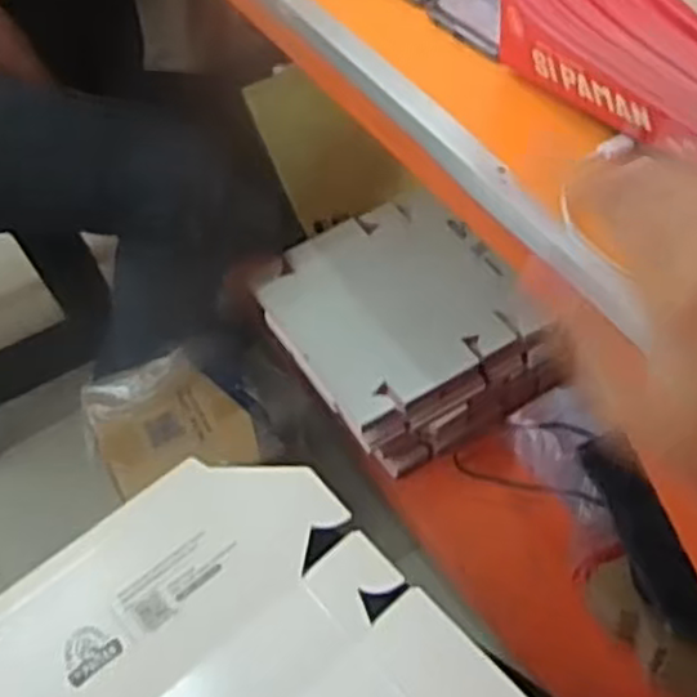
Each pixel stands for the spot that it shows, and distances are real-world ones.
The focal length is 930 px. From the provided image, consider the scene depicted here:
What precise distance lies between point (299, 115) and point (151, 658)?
829 mm

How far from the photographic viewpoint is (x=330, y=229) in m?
1.292

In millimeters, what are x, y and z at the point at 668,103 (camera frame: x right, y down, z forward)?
(158, -121, 448)

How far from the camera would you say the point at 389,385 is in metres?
1.098

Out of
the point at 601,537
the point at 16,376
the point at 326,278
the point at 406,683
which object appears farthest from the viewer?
the point at 16,376

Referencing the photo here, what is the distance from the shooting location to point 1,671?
621 millimetres

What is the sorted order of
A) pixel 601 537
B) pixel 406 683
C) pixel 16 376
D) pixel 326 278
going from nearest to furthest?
pixel 406 683
pixel 601 537
pixel 326 278
pixel 16 376

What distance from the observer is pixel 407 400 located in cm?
109.2

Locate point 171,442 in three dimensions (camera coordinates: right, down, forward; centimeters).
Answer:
(-21.4, 11.4, 113.9)

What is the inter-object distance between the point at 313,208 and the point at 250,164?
11.3 cm

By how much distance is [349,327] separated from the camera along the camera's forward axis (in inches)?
45.02

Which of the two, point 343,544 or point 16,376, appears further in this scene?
point 16,376

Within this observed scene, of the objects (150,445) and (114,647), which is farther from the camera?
(150,445)

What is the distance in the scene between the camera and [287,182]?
1.292 meters

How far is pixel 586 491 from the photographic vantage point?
1.092m

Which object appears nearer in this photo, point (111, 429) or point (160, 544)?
point (160, 544)

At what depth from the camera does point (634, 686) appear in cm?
101.1

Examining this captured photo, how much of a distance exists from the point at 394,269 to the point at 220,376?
258 mm

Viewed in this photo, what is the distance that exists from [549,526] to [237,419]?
1.301 ft

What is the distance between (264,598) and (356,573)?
66 millimetres

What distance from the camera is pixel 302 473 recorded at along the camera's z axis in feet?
2.276

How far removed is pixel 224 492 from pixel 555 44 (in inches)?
15.17

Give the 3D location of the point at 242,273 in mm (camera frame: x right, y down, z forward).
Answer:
(-145, -103, 1277)
